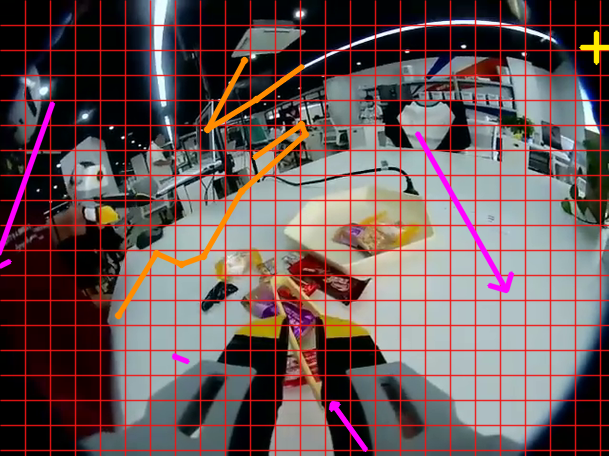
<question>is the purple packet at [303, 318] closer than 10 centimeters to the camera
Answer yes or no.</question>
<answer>no</answer>
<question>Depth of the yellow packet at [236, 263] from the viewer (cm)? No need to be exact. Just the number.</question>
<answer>26</answer>
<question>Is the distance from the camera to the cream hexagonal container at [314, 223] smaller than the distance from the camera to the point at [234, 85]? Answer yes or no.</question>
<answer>yes</answer>
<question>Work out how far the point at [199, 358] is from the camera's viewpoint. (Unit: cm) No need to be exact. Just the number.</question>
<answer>15</answer>
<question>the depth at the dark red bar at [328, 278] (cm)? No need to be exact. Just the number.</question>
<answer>20</answer>
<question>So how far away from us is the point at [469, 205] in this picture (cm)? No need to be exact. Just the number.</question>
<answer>28</answer>
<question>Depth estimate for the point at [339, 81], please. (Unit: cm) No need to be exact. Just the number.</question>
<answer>450</answer>
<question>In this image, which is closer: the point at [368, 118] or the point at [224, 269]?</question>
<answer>point at [224, 269]</answer>
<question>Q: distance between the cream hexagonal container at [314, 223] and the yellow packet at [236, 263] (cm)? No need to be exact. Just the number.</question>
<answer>14</answer>
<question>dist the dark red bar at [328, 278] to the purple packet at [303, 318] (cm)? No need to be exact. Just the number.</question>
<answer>5</answer>
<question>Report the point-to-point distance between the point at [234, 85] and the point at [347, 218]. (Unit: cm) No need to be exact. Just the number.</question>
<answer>196</answer>
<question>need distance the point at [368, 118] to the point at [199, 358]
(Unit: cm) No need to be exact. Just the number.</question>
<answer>463</answer>
